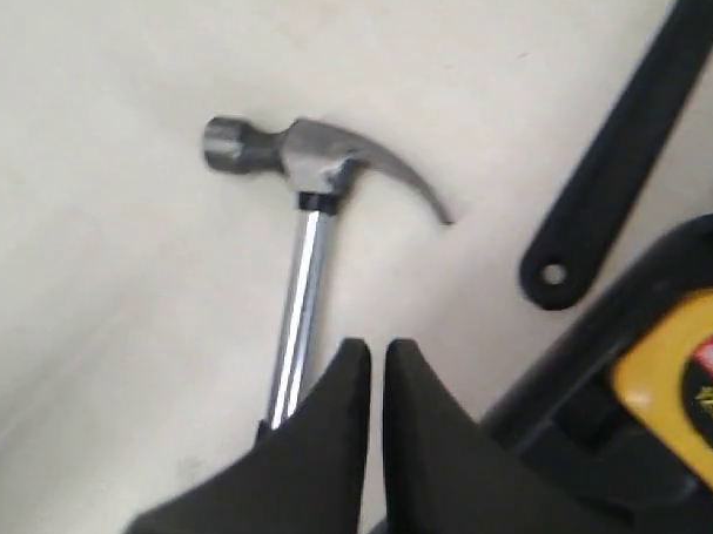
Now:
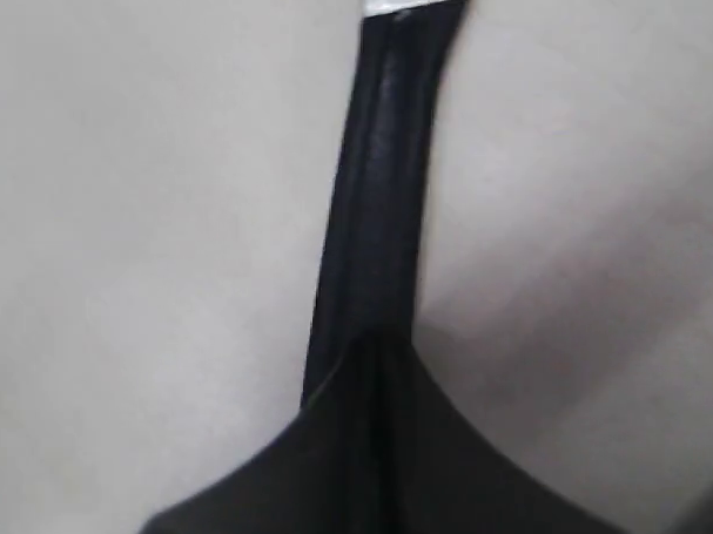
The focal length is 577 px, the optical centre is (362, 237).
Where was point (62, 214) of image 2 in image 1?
[166, 221]
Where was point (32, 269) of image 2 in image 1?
[147, 255]
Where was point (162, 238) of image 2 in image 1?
[227, 232]
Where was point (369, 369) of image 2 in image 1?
on the gripper
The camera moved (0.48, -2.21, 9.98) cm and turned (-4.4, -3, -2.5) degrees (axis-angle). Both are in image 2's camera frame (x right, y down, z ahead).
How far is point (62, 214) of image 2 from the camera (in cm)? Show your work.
In image 1: (166, 221)
Lens distortion: small
Without the rotation = (166, 221) rotated by (4.4, 3, 2.5) degrees = (200, 169)
Disparity in x = 200 − 62 = 138 px
Pixels from centre = 200 − 362 = -162 px
Depth = (focal length × move right − pixels from centre × move ahead) / disparity = (577 × 0.48 − (-162) × 9.98) / 138 = (276.96 − (-1616.76)) / 138 = 1893.72 / 138 = 13.7 cm
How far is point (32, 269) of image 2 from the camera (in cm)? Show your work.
In image 1: (147, 255)
Lens distortion: small
Without the rotation = (147, 255) rotated by (4.4, 3, 2.5) degrees = (181, 202)
Disparity in x = 181 − 32 = 149 px
Pixels from centre = 181 − 362 = -181 px
Depth = (focal length × move right − pixels from centre × move ahead) / disparity = (577 × 0.48 − (-181) × 9.98) / 149 = (276.96 − (-1806.38)) / 149 = 2083.34 / 149 = 14.0 cm
